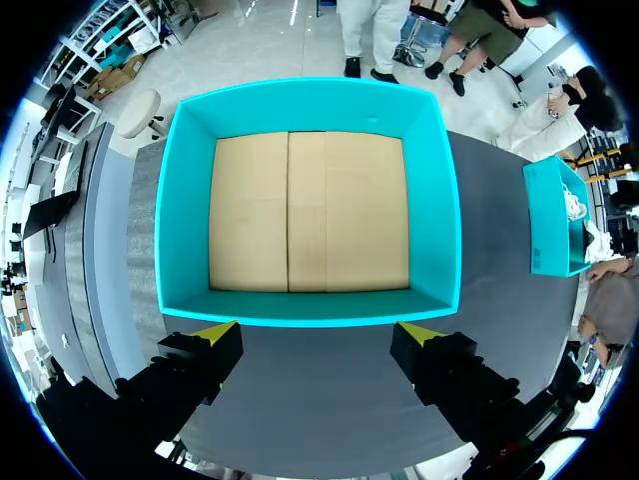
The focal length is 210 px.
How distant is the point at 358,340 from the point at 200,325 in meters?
0.30

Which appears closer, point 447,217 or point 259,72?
point 447,217

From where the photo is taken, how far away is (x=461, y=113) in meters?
1.04

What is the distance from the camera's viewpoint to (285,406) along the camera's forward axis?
1.133 ft

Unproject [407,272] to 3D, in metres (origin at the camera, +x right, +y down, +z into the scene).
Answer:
(0.158, 0.048, 0.345)

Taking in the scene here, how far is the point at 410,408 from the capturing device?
34.6cm

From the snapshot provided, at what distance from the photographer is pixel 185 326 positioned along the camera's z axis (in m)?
0.34

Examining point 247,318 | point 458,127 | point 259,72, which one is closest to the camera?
point 247,318

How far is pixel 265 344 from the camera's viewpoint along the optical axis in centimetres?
34.6

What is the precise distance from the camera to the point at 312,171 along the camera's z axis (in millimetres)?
343

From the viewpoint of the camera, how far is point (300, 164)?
0.34 m

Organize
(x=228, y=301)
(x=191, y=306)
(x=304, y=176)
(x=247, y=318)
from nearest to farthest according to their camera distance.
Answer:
1. (x=247, y=318)
2. (x=191, y=306)
3. (x=228, y=301)
4. (x=304, y=176)

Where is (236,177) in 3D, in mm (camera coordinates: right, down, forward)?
(-144, -119, 340)

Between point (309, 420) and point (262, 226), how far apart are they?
1.382 feet

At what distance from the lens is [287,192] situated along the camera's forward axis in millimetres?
342

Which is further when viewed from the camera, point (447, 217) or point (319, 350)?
point (319, 350)

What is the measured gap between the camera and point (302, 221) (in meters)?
0.34

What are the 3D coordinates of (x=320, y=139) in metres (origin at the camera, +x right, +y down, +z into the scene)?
(0.005, -0.188, 0.343)

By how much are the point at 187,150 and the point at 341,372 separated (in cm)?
46.4

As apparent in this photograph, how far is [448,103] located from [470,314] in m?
1.49

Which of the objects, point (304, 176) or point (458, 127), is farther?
point (458, 127)

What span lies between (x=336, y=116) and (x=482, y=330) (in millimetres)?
540

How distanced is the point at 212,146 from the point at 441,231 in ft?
1.32
